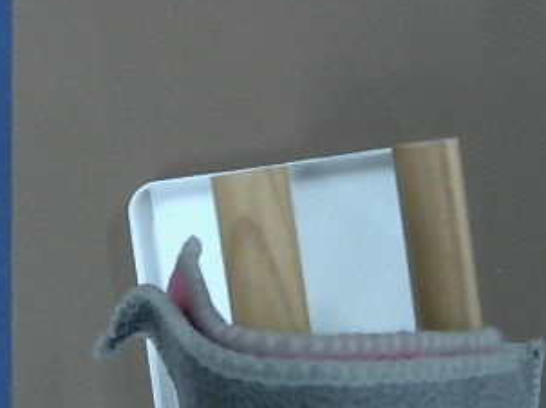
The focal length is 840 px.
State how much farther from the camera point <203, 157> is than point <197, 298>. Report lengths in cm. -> 11.0 centimetres.
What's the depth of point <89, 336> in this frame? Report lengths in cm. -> 28.7 centimetres.
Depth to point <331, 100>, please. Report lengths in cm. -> 29.0 centimetres.
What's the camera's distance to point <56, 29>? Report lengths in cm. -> 28.3 centimetres.
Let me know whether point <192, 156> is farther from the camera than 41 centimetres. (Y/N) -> N.
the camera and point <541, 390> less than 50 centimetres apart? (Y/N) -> Y.
